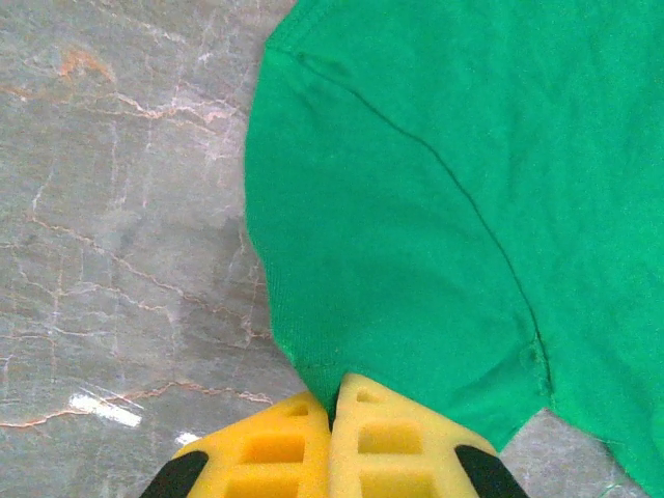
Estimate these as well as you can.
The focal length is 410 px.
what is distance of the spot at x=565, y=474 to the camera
~8.1 inches
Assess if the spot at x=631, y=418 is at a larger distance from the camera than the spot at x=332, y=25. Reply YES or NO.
YES
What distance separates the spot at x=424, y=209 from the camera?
~7.3 inches
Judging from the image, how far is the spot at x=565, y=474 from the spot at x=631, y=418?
~1.8 inches
